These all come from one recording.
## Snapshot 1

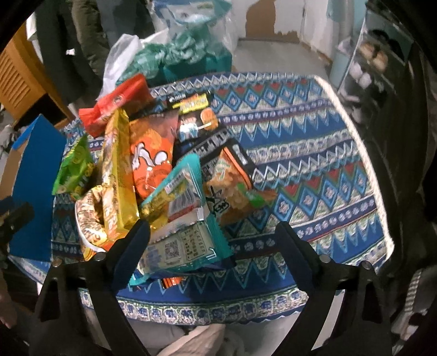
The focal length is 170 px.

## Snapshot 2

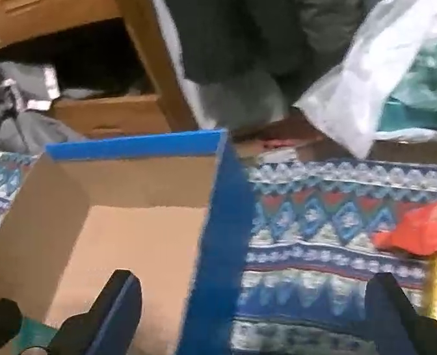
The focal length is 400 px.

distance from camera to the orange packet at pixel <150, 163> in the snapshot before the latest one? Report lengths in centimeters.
18.8 centimeters
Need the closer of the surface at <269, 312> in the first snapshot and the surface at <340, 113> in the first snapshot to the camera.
the surface at <269, 312> in the first snapshot
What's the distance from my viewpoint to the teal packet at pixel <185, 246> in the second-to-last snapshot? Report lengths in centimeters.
11.9 centimeters
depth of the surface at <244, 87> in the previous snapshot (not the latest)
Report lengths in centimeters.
28.8 centimeters
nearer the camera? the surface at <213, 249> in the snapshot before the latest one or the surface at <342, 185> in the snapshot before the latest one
the surface at <213, 249> in the snapshot before the latest one
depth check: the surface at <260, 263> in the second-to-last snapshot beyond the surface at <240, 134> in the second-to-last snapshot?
no
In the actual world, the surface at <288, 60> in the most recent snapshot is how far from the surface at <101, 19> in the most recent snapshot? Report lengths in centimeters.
38.0 centimeters
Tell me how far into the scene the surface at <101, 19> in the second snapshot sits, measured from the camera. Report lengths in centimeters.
71.1 centimeters
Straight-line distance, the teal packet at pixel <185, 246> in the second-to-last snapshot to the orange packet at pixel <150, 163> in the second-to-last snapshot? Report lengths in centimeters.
11.0 centimeters
